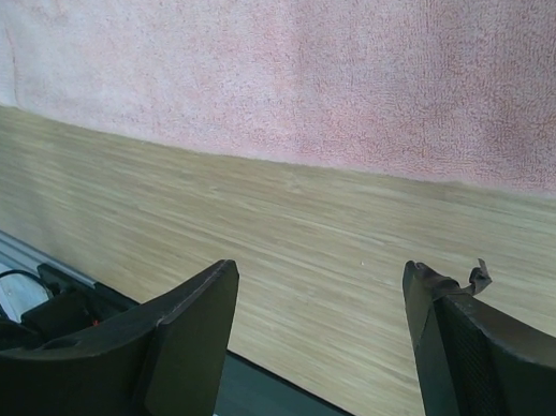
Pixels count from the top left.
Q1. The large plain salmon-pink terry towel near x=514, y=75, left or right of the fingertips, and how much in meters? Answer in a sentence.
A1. The lateral offset of the large plain salmon-pink terry towel from the gripper fingertips is 0.082 metres right.

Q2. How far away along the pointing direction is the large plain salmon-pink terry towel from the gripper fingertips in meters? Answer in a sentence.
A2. Along the tool axis, the large plain salmon-pink terry towel sits beyond the tool tip by 0.078 metres.

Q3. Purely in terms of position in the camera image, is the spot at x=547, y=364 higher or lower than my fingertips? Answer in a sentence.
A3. The spot at x=547, y=364 is lower in the camera image.

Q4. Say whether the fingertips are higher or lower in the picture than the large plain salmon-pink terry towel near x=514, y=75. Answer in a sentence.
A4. The fingertips are lower in the picture.

